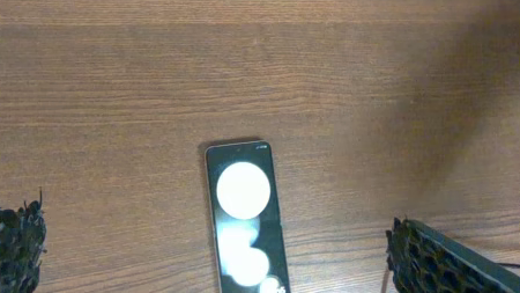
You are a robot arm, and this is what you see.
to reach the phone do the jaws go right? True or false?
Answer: true
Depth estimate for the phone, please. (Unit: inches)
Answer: It's 15.1 inches away.
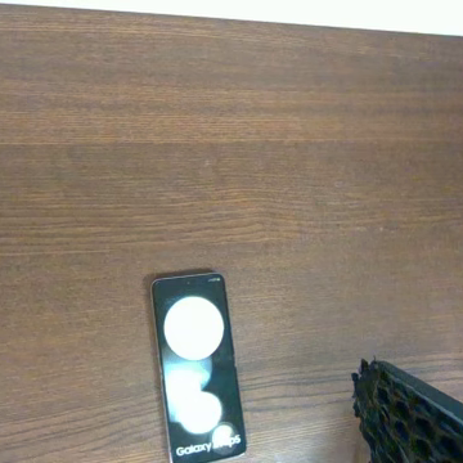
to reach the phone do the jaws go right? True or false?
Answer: true
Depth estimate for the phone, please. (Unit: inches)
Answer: It's 15.1 inches away.
